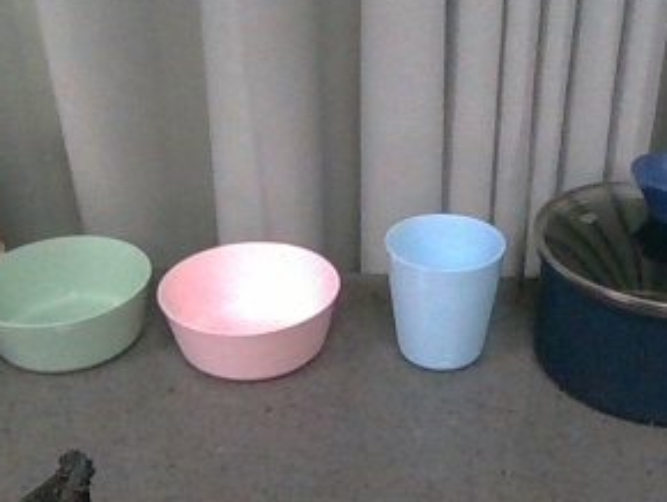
> dist the surface at [228, 47] to the surface at [638, 120]?
27.8cm
> Can you tell how much farther the camera is from the surface at [663, 116] than from the surface at [617, 374]?
11.8cm
> From where this photo was taken, how far away is the surface at [134, 31]?
64.1cm
> Work out how far the surface at [228, 47] is from the camera's viewpoint.
60.5cm
> Give me the depth of the surface at [445, 171].
65.9cm
